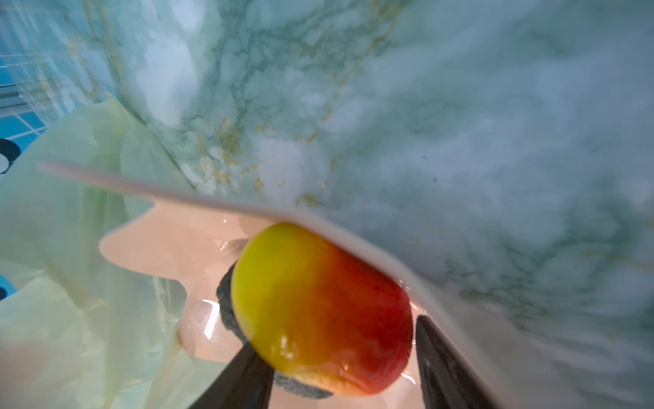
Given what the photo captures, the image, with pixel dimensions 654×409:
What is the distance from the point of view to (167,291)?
0.574ft

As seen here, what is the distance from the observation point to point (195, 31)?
104 mm

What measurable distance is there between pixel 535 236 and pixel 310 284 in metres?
0.070

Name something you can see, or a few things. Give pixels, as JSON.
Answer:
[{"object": "red-yellow fruit", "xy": [318, 307]}]

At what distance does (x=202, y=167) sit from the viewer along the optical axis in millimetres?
167

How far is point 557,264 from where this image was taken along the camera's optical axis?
69 mm

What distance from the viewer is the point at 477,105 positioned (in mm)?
61

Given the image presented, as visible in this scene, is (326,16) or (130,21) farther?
(130,21)

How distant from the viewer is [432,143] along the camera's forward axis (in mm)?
71

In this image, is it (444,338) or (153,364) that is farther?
(153,364)

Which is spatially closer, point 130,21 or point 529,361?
point 529,361

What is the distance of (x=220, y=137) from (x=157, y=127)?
84 mm

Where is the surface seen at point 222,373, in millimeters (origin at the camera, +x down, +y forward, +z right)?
(46, 65, -35)

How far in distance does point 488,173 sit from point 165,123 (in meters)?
0.203

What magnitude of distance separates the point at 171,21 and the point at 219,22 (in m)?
0.037

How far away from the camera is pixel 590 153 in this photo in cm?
5.4

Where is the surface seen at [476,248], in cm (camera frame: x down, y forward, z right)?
(1.6, 7.9, 4.5)

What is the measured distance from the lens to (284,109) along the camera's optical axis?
96 millimetres
